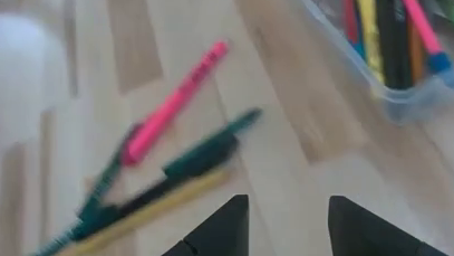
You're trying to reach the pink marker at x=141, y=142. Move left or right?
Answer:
left
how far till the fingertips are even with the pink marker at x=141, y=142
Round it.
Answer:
~7 in
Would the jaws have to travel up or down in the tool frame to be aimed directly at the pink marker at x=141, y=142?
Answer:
down
